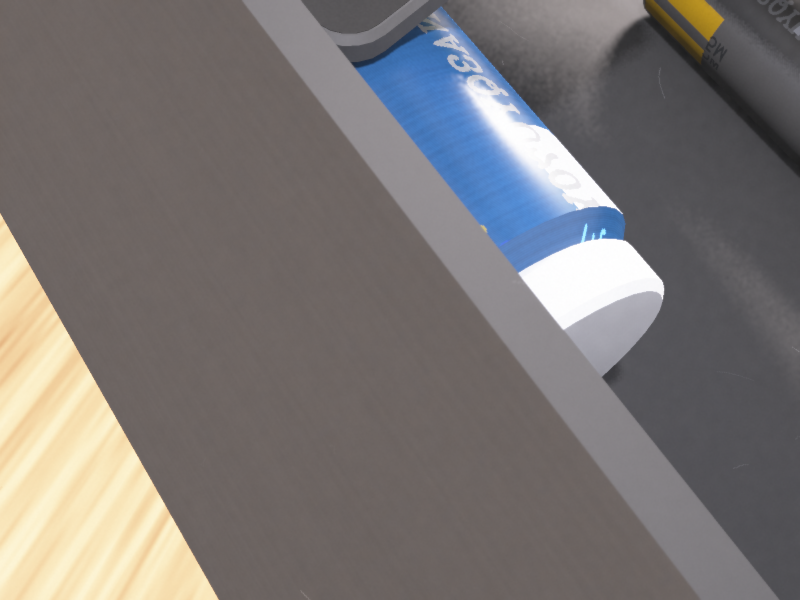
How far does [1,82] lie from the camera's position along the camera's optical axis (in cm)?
23.1

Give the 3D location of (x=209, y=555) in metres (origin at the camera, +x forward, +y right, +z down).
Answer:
(0.213, -0.041, 0.054)

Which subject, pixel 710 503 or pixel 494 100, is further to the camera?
pixel 710 503

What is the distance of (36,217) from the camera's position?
237 millimetres

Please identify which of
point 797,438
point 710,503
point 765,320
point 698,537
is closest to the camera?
point 698,537

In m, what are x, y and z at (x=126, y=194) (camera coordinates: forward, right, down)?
(0.195, -0.054, -0.021)

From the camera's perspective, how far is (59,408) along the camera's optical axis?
0.752ft

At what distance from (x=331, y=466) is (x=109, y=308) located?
79 mm

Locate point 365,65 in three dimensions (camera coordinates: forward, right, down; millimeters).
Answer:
(218, -8, -51)

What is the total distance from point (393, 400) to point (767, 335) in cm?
22.9

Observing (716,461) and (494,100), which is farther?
(716,461)

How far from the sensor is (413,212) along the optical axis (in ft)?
0.434

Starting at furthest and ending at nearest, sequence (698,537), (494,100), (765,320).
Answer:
(765,320) > (494,100) > (698,537)

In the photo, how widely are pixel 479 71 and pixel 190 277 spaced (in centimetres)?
8.7

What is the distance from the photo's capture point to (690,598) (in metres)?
0.111

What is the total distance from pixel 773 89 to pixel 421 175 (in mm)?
300

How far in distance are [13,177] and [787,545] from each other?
0.229 meters

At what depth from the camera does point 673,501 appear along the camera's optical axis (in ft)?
0.386

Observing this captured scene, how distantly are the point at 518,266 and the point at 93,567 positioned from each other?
0.109 m

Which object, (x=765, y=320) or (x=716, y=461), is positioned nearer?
(x=716, y=461)

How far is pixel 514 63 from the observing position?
0.383m

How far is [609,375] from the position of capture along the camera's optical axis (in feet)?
0.975

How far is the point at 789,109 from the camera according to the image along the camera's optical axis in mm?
389
